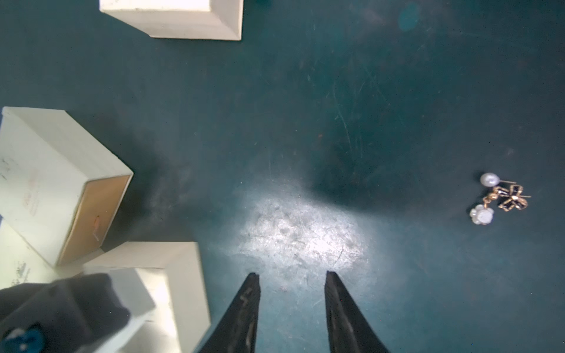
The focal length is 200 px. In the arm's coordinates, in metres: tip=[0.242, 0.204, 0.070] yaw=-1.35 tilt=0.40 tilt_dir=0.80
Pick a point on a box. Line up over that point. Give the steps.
Box: at (167, 18)
Where the gripper would land: (302, 234)
Gap right in the picture: about -0.080 m
Gap up in the picture: about 0.135 m
Picture right, in the arm's axes = (cos(yaw), sin(yaw)) = (cos(-1.35), sin(-1.35)) = (0.219, -0.976)
Picture up, in the arm's axes = (-sin(yaw), cos(yaw)) = (0.976, 0.219)
Move = gap right * picture right + gap up * picture up = -0.080 * (0.219, -0.976) + 0.135 * (0.976, 0.219) = (0.114, 0.108) m
New position = tip + move = (0.242, 0.204) + (0.114, 0.108) = (0.356, 0.312) m
Distance to move = sqrt(0.114^2 + 0.108^2) = 0.157 m
Lined up before moving (within 0.02 m)? 0.157 >= 0.02, so no
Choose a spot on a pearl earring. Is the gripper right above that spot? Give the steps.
Pearl earring: at (511, 195)
Where the gripper would land: (302, 234)
Gap right in the picture: about 0.127 m
Gap up in the picture: about 0.036 m
Picture right, in the arm's axes = (cos(yaw), sin(yaw)) = (cos(-1.35), sin(-1.35)) = (0.219, -0.976)
Picture up, in the arm's axes = (-sin(yaw), cos(yaw)) = (0.976, 0.219)
Move = gap right * picture right + gap up * picture up = 0.127 * (0.219, -0.976) + 0.036 * (0.976, 0.219) = (0.063, -0.116) m
New position = tip + move = (0.242, 0.204) + (0.063, -0.116) = (0.305, 0.088) m
Distance to move = sqrt(0.063^2 + (-0.116)^2) = 0.132 m
Lined up (within 0.02 m)? 0.132 >= 0.02, so no
